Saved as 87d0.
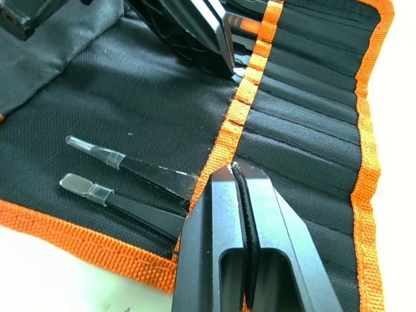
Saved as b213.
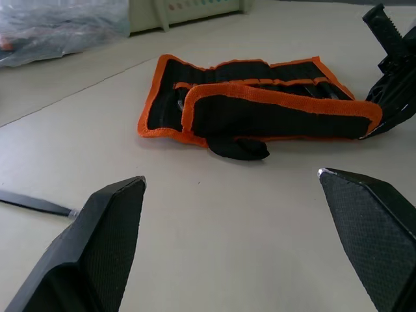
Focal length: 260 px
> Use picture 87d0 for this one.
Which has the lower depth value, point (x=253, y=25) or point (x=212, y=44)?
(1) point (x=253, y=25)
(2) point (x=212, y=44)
(2) point (x=212, y=44)
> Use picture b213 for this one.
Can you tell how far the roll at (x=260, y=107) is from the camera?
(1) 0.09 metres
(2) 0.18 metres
(2) 0.18 metres
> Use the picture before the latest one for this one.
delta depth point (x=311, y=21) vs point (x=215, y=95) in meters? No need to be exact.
0.04 metres
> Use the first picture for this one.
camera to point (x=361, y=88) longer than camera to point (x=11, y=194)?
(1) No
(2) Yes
(2) Yes
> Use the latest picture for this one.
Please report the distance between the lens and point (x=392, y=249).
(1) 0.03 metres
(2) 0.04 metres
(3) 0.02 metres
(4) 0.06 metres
(4) 0.06 metres
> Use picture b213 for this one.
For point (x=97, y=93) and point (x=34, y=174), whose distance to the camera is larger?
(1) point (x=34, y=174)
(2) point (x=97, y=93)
(2) point (x=97, y=93)
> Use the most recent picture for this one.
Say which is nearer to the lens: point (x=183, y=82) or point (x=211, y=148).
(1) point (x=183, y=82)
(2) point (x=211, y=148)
(2) point (x=211, y=148)
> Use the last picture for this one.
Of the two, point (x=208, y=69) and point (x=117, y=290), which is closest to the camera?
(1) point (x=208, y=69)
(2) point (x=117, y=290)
(2) point (x=117, y=290)
